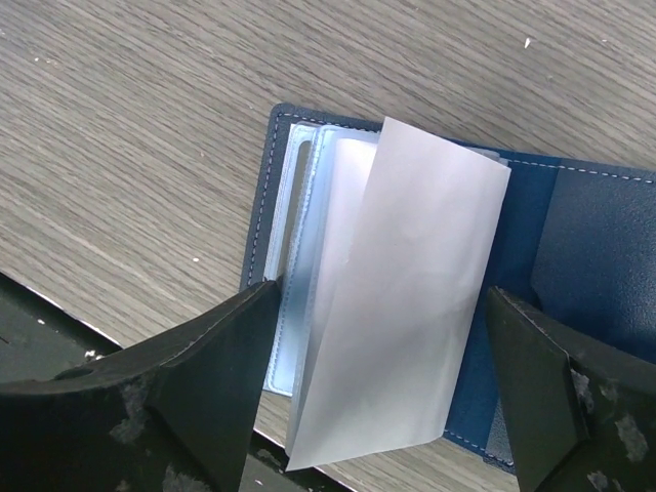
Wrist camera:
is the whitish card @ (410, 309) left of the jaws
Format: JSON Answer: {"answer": false}
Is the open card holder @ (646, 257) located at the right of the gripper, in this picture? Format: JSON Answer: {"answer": true}
